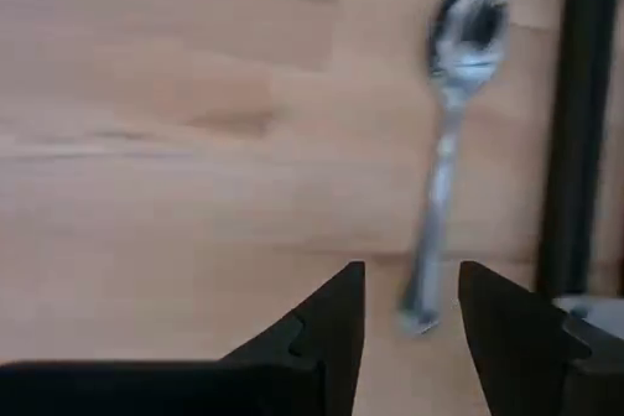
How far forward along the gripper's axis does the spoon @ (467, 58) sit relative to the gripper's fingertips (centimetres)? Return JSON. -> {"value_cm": 11.5}
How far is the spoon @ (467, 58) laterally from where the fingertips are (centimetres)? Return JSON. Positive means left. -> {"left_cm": -3.5}
